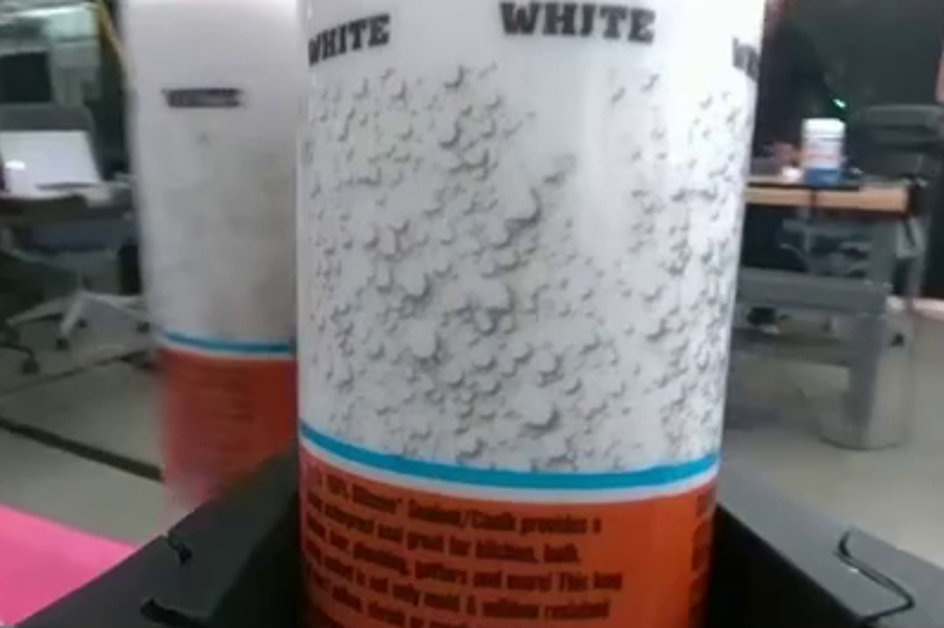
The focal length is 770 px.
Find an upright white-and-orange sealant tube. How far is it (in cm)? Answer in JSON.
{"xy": [511, 332], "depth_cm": 6.5}
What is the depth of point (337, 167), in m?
0.07
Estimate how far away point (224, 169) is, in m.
0.11
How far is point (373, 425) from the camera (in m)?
0.07
